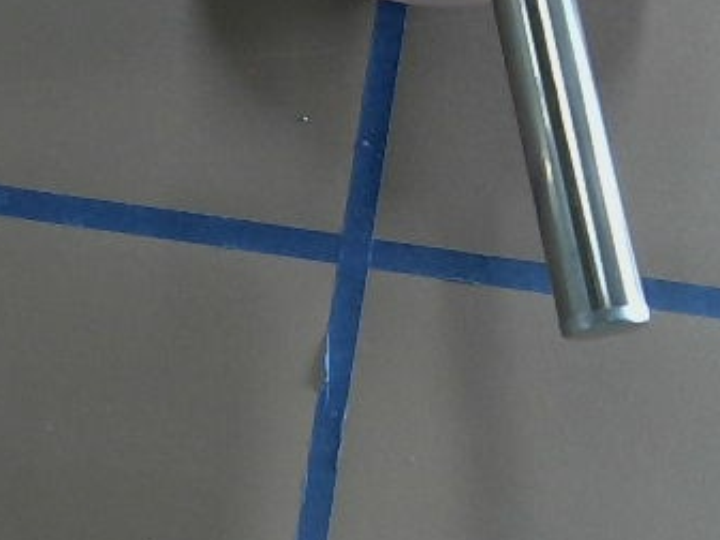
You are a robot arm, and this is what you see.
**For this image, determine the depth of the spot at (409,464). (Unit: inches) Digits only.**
12.5

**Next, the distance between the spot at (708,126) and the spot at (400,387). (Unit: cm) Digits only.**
13.2

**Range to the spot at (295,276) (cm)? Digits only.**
32.1

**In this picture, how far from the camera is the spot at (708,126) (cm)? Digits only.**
32.8

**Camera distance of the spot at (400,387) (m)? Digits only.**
0.320

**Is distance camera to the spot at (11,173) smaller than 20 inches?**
yes

